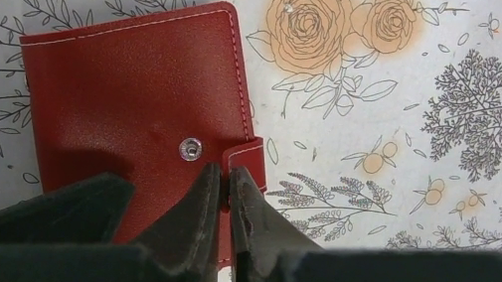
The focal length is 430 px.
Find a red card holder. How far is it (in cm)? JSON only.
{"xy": [137, 83], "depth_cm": 15.0}
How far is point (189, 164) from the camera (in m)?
0.162
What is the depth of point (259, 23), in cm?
17.5
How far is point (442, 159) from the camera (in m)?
0.225
